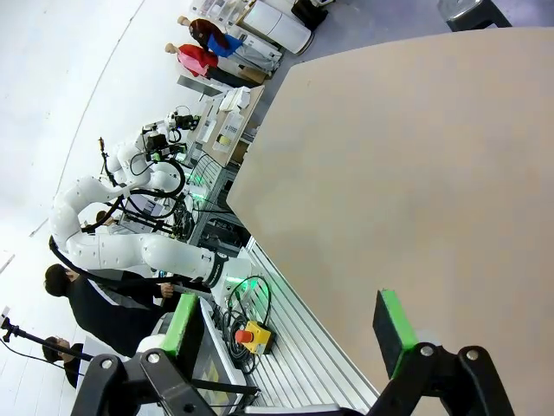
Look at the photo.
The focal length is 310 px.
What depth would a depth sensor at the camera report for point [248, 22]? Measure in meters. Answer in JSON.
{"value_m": 3.46}

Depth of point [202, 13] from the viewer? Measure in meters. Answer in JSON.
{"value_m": 3.95}

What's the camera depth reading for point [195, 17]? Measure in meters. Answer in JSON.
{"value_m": 4.24}

